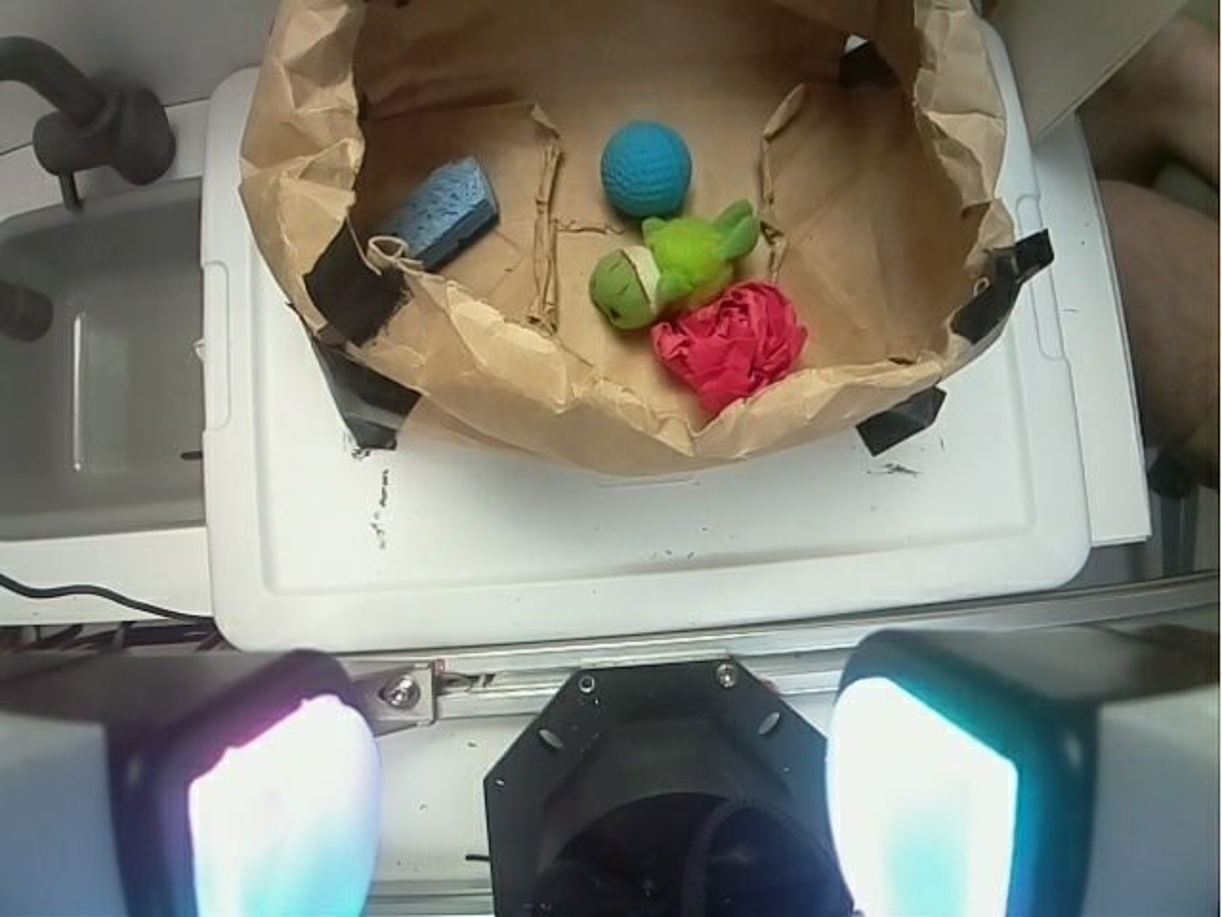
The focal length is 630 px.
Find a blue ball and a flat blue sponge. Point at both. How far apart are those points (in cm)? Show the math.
Blue ball: at (648, 167), depth ≈ 26.5 cm
Flat blue sponge: at (442, 207), depth ≈ 27.9 cm
Gap across the image ≈ 9.1 cm
Depth gap = 27.9 - 26.5 = 1.4 cm
Total distance = √(gap across the image² + depth gap²) = √(9.1² + 1.4²) = 9.2 cm
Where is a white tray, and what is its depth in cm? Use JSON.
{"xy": [631, 535], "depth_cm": 28.5}
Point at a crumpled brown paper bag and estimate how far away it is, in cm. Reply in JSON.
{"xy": [497, 354], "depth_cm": 17.0}
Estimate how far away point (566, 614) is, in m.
0.282
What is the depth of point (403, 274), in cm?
16.8
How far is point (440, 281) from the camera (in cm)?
16.9
